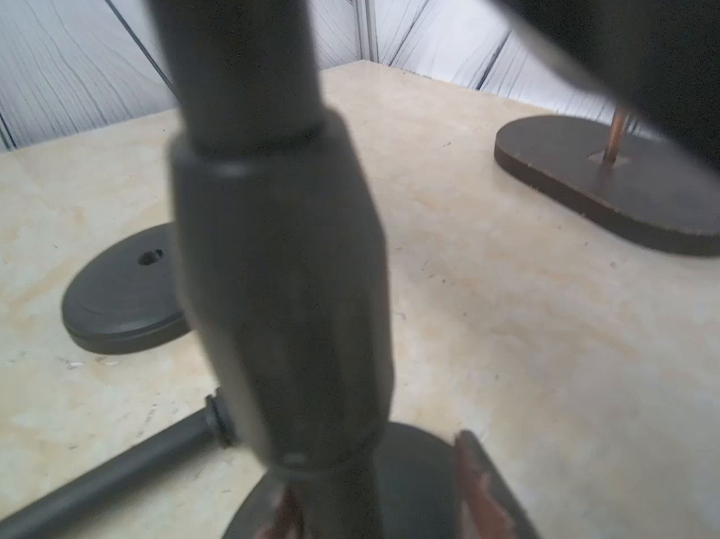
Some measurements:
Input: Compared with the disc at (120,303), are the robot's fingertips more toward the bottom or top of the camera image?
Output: The robot's fingertips are closer to the bottom edge than the disc at (120,303).
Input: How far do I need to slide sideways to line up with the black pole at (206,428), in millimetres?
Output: About 78 millimetres left.
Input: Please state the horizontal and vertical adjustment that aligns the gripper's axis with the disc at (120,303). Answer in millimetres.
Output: You'd move 160 millimetres left and 52 millimetres down.
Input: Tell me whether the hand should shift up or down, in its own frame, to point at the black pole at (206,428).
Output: It's down.
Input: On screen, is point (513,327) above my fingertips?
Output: Yes.
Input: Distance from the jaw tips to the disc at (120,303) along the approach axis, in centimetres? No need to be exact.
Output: Roughly 12 centimetres ahead of the tips.
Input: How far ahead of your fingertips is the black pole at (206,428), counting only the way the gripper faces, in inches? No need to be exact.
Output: About 2 inches, forward only.
